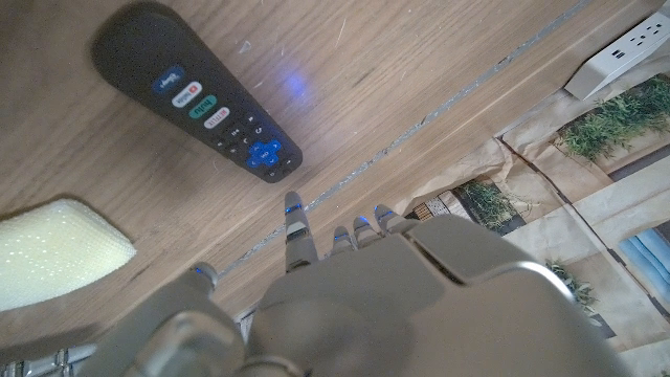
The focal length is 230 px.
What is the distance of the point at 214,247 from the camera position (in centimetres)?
28.5

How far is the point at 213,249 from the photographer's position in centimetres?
28.7

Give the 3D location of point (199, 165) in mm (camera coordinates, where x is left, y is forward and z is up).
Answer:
(100, 180, 20)

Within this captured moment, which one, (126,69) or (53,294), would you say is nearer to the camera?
(126,69)

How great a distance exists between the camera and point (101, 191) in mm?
155

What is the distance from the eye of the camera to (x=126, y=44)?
9.3cm

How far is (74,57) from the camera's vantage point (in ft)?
0.33

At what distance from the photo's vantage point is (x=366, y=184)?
37.3 centimetres

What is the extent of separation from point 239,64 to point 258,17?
2.6 centimetres

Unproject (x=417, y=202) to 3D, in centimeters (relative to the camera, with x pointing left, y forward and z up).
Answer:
(-19.9, 53.4, -1.8)

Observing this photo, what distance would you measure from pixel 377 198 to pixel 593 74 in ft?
1.50

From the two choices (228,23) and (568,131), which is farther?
(568,131)

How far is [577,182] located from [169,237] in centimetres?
64.8

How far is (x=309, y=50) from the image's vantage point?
152 mm

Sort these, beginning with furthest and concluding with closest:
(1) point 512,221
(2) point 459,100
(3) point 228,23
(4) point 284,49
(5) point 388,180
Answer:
(1) point 512,221 > (5) point 388,180 > (2) point 459,100 > (4) point 284,49 > (3) point 228,23

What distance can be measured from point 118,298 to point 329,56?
0.33 meters

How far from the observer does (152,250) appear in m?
0.23

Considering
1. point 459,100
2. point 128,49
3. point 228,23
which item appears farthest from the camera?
point 459,100

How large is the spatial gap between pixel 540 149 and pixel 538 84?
12.8 centimetres

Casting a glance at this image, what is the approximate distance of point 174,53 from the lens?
4.02 inches

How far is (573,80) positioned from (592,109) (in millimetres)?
65

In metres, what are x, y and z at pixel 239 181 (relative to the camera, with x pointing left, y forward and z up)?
(0.083, 0.216, 0.010)

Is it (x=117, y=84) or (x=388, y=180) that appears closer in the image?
(x=117, y=84)
